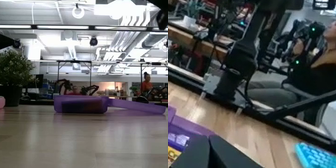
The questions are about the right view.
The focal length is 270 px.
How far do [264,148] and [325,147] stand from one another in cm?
24.5

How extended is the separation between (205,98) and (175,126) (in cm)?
24.3

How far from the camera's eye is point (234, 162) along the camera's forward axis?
0.079 meters

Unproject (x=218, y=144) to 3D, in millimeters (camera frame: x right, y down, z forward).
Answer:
(-12, 21, 93)

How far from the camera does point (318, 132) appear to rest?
860mm

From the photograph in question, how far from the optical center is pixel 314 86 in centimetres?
209.6

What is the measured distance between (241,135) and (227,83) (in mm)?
183

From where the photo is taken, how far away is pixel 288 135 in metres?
0.773

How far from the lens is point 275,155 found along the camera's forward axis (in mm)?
619

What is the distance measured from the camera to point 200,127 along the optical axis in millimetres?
535

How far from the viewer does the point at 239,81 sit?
763 millimetres

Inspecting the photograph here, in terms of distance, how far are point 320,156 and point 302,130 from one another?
0.479 ft

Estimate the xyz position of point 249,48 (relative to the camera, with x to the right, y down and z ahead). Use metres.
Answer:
(-0.011, -0.092, 0.730)

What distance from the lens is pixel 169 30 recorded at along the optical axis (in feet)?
5.607

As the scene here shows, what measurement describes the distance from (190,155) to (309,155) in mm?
594

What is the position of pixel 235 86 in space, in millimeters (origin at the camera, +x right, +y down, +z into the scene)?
(-47, 6, 764)

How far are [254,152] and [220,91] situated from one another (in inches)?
9.45

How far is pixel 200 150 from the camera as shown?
0.280 feet
